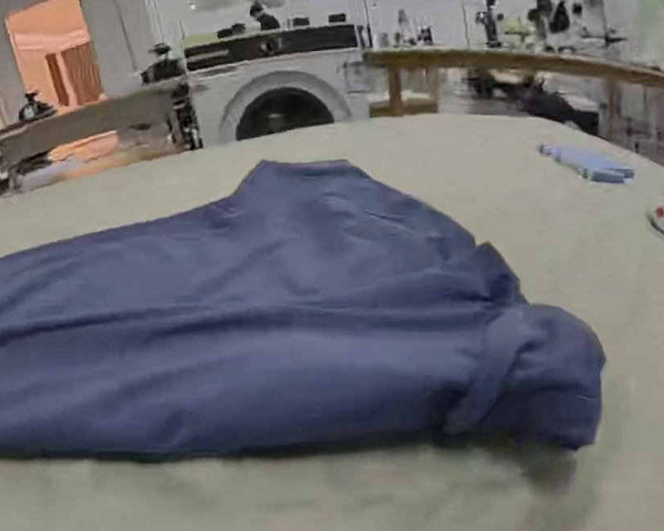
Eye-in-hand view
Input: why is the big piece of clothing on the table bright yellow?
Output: it's not yellow, it's dark blue
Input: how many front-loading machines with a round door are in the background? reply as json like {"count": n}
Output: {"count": 1}
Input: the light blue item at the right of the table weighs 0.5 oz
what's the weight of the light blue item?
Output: 0.5 oz
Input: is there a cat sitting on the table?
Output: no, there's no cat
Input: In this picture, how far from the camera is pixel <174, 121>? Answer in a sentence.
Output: The camera is separated from pixel <174, 121> by 66.6 in.
